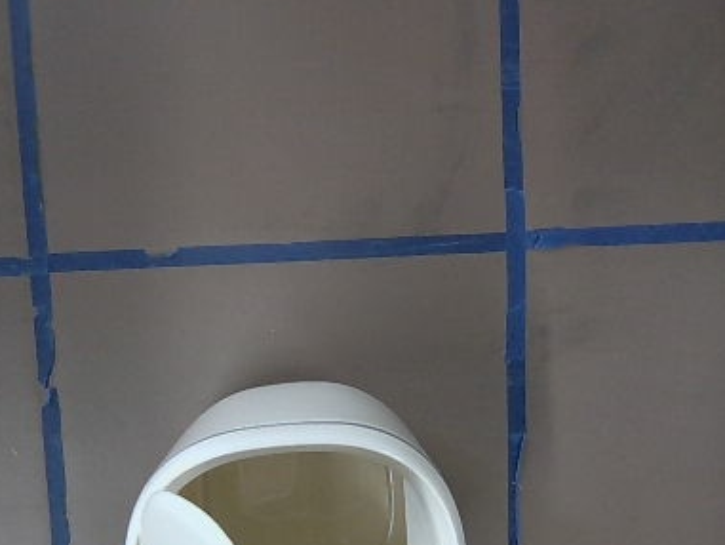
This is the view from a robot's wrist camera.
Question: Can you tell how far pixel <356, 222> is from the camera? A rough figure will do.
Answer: 45cm.

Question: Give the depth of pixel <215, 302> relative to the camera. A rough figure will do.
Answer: 45cm.

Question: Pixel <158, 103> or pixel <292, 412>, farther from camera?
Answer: Pixel <158, 103>.

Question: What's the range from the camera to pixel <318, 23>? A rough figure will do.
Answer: 44cm.

